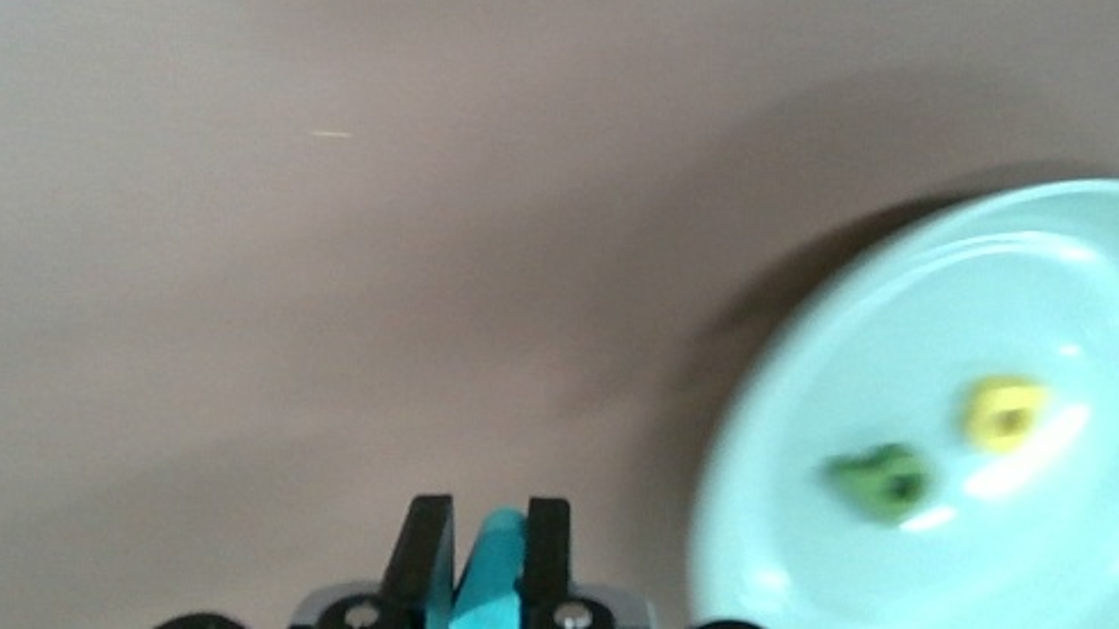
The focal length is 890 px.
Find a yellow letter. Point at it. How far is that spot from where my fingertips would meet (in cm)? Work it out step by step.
Where the fingertips would meet: at (494, 552), depth ≈ 16.4 cm
Yellow letter: at (1003, 408), depth ≈ 27.8 cm
Forward = object depth - fingertip depth = 27.8 - 16.4 = 11.4 cm
Right of the fingertips ≈ 15.3 cm
Down from the fingertips ≈ -0.3 cm
Straight-line distance = sqrt(forward^2 + right^2 + down^2) = sqrt(11.4^2 + 15.3^2 + (-0.3)^2) = 19.1 cm
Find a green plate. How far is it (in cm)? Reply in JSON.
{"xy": [1097, 593], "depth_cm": 30.8}
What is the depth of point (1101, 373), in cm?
28.6
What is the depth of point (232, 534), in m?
0.24
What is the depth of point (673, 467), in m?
0.27
